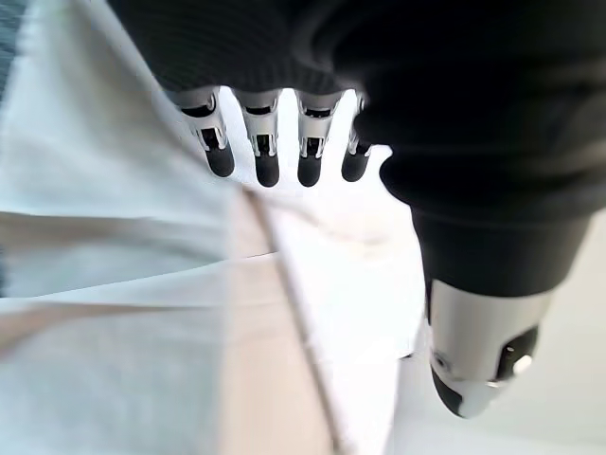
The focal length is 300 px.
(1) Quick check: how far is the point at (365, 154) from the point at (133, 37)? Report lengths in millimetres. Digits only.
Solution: 114
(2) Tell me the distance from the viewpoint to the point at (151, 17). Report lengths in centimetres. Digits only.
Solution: 6.4
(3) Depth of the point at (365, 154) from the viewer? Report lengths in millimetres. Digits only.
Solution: 159
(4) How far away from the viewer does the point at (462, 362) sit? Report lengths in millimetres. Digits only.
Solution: 81
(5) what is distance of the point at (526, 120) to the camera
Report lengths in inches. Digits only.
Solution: 1.8
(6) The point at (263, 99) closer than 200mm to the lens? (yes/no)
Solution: Yes
